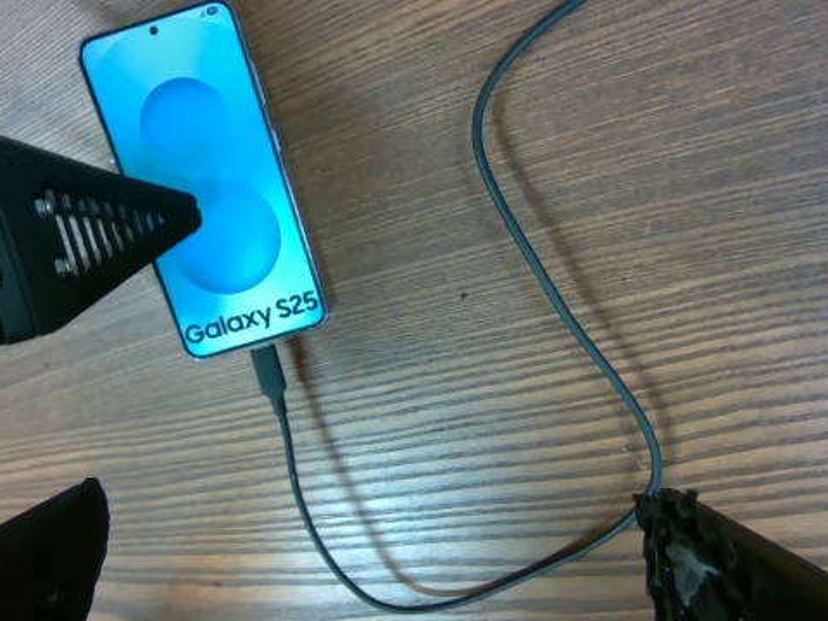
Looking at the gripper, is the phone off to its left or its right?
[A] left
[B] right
A
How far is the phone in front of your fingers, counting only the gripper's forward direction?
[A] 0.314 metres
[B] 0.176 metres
B
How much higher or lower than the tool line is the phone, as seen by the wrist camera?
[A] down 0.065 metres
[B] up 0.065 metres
B
